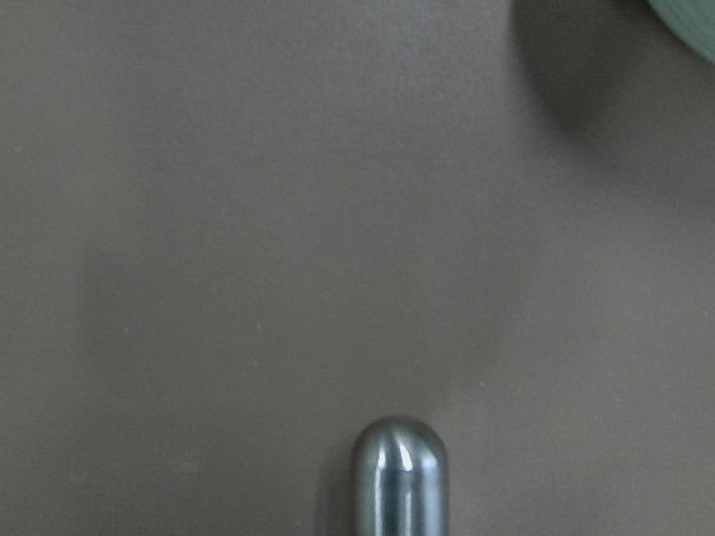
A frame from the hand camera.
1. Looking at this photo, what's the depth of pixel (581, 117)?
about 7 inches
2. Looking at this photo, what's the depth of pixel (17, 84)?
about 6 inches
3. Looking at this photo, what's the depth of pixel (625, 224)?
about 7 inches
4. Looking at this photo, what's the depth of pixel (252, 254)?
about 7 inches
